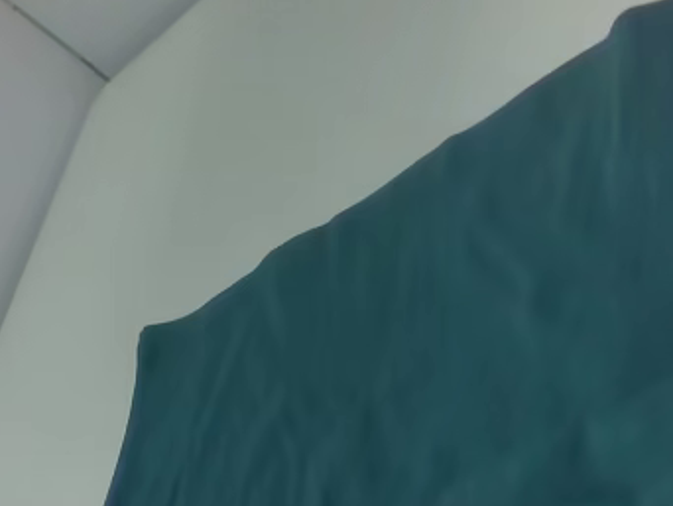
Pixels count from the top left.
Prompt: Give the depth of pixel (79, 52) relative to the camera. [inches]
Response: 49.7 in

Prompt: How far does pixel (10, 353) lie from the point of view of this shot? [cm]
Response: 103.0 cm

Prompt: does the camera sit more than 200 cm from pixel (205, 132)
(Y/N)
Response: N

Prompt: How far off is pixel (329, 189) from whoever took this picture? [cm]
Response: 71.7 cm

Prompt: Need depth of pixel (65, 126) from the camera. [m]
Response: 1.243 m

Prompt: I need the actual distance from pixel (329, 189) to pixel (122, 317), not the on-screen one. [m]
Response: 0.229 m

